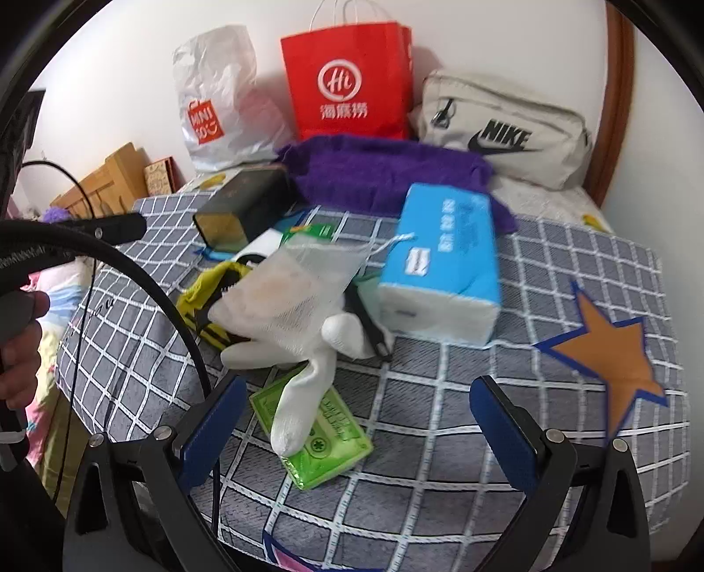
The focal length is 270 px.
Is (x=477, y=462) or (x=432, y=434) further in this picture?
(x=432, y=434)

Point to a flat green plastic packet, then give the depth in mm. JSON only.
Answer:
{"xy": [326, 449], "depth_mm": 143}

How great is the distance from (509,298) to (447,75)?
0.418 m

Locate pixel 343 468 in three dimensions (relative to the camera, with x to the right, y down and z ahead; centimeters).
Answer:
(-0.8, 10.0, 13.8)

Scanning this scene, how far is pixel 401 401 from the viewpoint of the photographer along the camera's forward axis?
0.182 meters

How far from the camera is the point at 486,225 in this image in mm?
212

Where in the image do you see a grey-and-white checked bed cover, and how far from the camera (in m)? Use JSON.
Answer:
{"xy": [440, 396], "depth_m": 0.180}

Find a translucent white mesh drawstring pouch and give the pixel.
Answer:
(299, 282)

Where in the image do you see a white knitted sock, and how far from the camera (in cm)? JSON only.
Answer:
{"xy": [304, 396], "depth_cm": 14.1}

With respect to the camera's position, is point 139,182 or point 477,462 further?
point 139,182

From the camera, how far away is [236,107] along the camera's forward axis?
376 millimetres

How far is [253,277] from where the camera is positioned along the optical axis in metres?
0.199

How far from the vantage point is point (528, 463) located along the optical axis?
5.6cm

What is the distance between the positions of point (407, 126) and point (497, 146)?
175 mm

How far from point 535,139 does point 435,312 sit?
1.363ft

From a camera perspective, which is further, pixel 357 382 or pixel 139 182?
pixel 139 182

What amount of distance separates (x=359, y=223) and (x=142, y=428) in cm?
32.5

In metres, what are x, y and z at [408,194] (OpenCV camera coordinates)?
(0.051, -0.107, 0.257)

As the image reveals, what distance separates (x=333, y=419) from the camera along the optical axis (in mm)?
156

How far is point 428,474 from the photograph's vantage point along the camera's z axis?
0.447 ft

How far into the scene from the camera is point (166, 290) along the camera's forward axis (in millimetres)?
266

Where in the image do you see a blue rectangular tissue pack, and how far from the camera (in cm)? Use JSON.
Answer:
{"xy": [445, 269], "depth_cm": 18.1}
